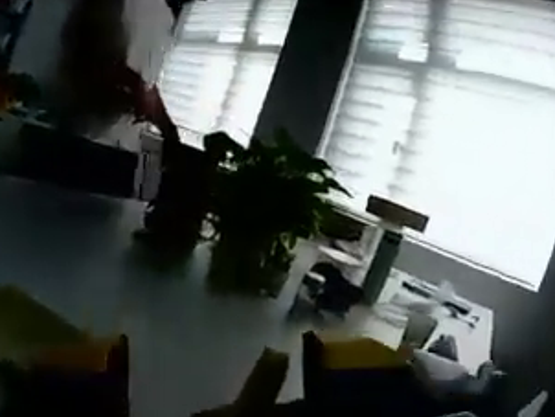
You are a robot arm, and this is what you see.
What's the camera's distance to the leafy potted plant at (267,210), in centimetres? 89 cm
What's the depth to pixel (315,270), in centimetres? 97 cm
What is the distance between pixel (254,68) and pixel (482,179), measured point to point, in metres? 2.10 m
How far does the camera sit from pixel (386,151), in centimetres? 247 cm
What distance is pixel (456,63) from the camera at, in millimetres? 2211 mm
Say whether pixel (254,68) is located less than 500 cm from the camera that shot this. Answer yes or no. yes
